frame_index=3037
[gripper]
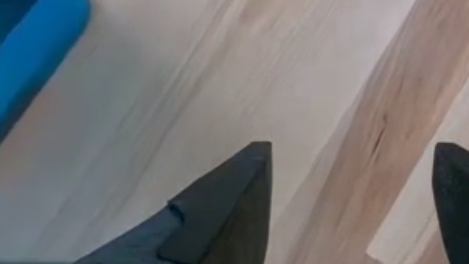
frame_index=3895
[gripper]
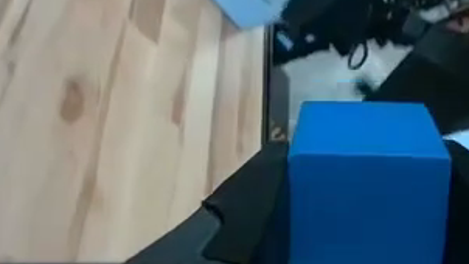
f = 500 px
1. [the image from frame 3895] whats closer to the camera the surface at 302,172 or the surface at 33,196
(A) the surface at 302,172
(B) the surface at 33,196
A
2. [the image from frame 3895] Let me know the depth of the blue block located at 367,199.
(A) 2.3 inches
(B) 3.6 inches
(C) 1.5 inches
B
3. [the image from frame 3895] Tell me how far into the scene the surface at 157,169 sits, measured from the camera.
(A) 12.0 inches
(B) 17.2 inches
B
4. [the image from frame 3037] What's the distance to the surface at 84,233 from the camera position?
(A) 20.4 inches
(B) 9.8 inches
B
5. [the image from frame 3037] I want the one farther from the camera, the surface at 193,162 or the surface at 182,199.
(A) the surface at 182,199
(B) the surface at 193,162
B
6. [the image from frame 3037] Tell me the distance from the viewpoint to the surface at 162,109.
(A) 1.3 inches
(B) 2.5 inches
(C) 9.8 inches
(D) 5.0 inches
C
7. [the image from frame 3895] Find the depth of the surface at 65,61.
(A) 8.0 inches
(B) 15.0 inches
B
